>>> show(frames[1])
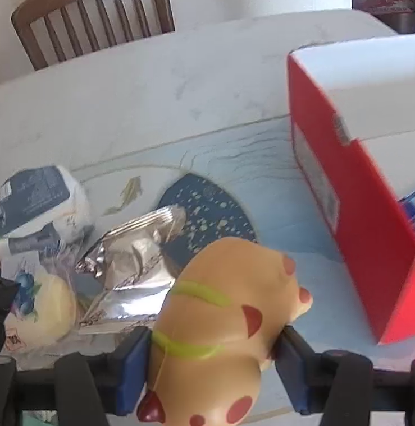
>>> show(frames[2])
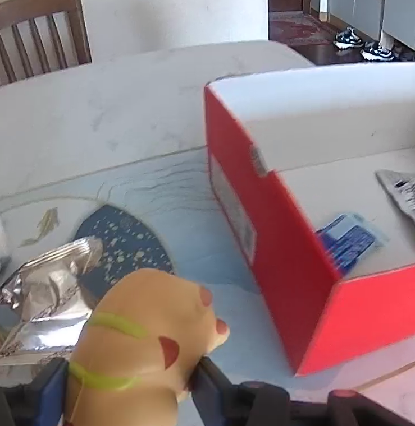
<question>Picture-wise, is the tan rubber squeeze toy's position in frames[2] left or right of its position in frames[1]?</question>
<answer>left</answer>
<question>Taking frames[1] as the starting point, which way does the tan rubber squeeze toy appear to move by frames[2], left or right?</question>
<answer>left</answer>
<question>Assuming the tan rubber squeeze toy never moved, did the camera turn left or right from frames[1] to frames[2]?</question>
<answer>right</answer>
